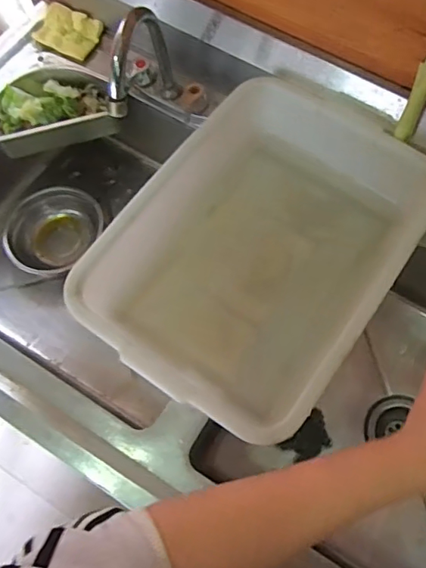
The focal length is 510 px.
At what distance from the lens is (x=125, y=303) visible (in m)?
0.64

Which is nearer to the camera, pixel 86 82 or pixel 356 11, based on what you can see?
pixel 356 11

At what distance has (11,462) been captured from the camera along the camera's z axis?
1.31 meters

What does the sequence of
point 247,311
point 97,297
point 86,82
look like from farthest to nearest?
point 86,82
point 247,311
point 97,297

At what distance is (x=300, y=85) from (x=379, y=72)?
10.1cm

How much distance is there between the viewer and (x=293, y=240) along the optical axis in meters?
0.68

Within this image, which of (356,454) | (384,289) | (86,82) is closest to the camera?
(356,454)

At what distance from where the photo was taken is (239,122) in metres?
0.66

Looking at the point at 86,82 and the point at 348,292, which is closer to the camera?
the point at 348,292

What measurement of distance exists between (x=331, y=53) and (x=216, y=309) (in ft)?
1.20

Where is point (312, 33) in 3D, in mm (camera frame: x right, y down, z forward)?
(128, -322, 628)

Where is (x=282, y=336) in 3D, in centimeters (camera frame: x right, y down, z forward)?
(9.0, 6.7, 64.7)

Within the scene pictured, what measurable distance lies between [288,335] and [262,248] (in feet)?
0.40

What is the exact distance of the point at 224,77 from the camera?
0.78m

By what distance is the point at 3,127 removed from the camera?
801mm

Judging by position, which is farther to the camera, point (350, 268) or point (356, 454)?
point (350, 268)

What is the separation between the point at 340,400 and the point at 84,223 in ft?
1.72

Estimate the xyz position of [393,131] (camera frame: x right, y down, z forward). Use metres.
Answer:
(0.227, -0.192, 0.612)

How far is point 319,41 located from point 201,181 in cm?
23.7

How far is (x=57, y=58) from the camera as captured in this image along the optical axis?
0.81 m

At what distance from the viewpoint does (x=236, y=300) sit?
2.186 feet

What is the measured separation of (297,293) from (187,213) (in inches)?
6.98

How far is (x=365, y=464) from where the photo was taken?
353 millimetres
